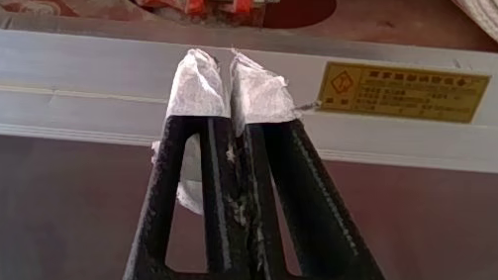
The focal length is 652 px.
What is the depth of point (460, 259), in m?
0.462
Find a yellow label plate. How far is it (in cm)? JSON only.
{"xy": [404, 92], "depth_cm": 37.2}
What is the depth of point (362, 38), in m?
0.404
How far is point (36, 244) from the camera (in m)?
0.464
